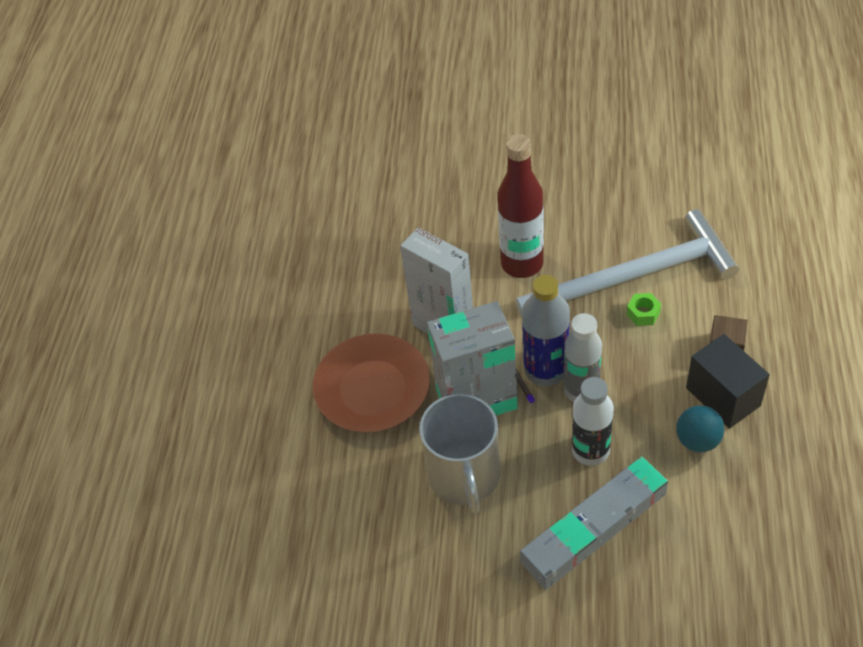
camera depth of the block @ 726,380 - 4.5 ft
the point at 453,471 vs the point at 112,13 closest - the point at 453,471
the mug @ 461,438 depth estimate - 4.7 ft
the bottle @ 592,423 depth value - 4.3 ft
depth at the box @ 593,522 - 4.3 ft
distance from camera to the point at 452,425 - 4.6 ft
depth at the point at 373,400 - 4.8 ft
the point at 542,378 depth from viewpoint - 4.8 ft
